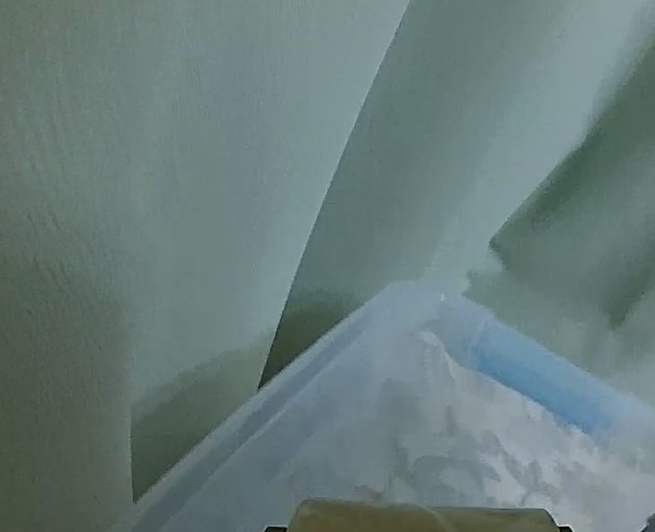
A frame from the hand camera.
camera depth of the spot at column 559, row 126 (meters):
0.396
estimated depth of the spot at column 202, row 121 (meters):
0.203
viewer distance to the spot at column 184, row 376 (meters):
0.295
